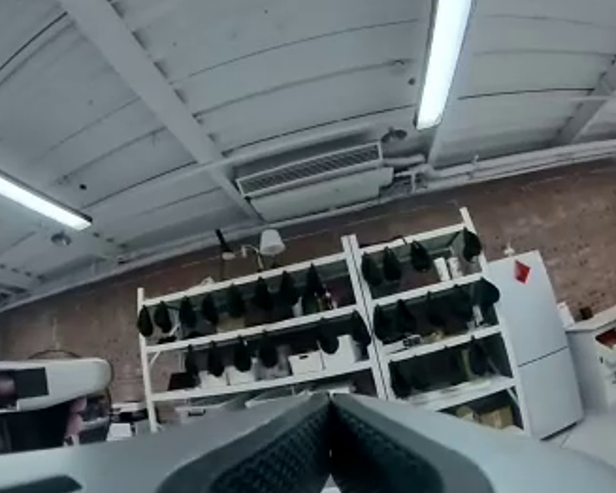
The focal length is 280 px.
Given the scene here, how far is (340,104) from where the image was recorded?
2.319 m

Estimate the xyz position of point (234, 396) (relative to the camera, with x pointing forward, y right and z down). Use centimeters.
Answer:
(242.8, -69.8, 139.0)

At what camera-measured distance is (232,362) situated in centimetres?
237.2

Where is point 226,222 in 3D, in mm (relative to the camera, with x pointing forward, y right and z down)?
(3774, -1090, -321)

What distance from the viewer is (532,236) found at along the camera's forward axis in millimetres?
2918

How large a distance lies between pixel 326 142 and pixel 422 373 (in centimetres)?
229.1

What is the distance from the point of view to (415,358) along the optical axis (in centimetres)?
214.1

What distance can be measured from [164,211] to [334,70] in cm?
254.9

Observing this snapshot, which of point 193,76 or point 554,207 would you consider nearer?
point 193,76

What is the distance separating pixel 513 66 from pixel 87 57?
3.346 metres

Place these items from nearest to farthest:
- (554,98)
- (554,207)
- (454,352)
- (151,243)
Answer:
(454,352), (554,98), (554,207), (151,243)

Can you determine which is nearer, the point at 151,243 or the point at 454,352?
the point at 454,352

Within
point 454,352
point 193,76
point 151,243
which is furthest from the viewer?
point 151,243

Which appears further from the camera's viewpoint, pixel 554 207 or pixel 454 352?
pixel 554 207

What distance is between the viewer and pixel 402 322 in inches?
83.56

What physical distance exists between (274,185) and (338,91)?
1.041 meters

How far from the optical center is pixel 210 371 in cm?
227.1

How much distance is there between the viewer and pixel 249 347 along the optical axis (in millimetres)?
2348

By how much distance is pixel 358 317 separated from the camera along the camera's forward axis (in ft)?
7.152

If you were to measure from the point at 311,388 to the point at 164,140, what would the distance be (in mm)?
2551

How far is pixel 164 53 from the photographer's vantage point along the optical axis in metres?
1.579

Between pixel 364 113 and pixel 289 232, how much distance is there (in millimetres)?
1621

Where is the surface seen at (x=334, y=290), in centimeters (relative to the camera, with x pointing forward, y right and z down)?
(293.5, 27.3, 46.2)
